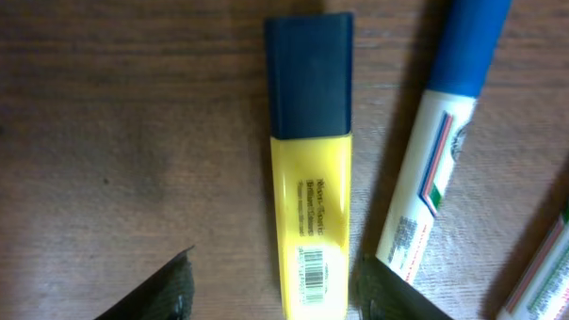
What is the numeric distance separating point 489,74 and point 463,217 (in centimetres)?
5.5

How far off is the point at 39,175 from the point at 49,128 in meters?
0.02

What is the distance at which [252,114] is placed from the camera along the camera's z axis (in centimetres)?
10.4

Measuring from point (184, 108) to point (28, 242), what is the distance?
0.08m

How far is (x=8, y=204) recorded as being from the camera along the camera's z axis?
0.11 m

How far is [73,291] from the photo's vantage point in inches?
4.88

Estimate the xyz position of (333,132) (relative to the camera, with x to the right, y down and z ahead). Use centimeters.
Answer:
(1.4, -0.8, 9.0)

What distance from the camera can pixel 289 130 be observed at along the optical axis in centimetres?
8.9

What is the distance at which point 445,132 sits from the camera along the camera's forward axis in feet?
0.31

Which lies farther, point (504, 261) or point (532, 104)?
point (504, 261)

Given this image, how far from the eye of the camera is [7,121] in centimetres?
10.0

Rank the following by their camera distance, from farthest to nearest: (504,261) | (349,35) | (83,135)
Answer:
(504,261)
(83,135)
(349,35)

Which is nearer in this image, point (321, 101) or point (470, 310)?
point (321, 101)

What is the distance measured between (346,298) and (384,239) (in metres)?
0.03

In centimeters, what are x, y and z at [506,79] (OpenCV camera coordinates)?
(7.6, -2.8, 10.6)

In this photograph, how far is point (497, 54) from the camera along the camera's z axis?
0.10m

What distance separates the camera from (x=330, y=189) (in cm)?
9.6

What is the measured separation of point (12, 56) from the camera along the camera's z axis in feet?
0.30

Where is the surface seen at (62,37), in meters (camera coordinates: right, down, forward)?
(-0.069, -0.038, 0.092)

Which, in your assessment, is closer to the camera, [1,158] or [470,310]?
[1,158]

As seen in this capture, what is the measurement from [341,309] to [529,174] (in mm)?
89

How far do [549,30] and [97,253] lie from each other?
0.18 metres

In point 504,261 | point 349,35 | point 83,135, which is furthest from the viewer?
point 504,261
